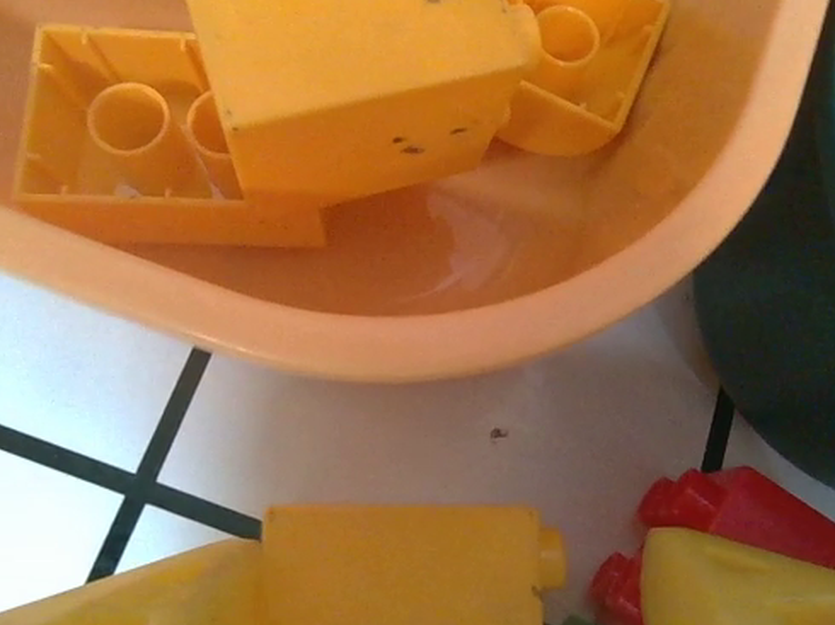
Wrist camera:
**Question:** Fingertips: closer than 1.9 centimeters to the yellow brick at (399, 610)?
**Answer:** yes

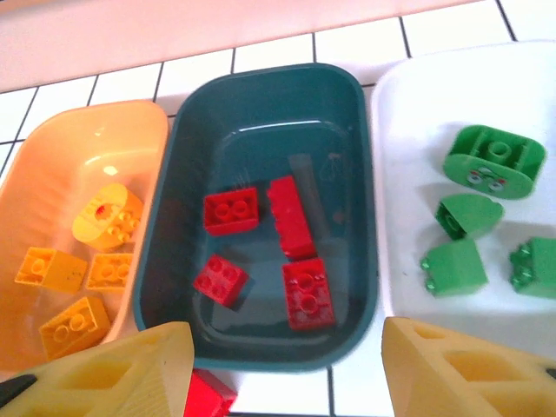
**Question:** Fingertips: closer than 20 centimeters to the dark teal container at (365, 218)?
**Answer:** yes

